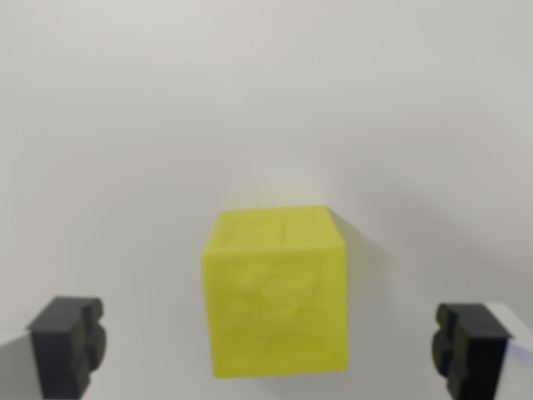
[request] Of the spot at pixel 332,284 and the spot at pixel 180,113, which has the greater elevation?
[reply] It's the spot at pixel 332,284.
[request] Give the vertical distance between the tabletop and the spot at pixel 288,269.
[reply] It's 2.1 inches up.
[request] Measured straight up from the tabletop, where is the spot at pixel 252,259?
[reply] Its height is 2.1 inches.
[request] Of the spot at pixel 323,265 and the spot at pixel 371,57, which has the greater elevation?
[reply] The spot at pixel 323,265 is higher.
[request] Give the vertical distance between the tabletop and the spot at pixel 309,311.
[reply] It's 2.1 inches up.
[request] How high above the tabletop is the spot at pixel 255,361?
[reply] Its height is 2.1 inches.
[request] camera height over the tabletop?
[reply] The camera is at 7.6 inches.
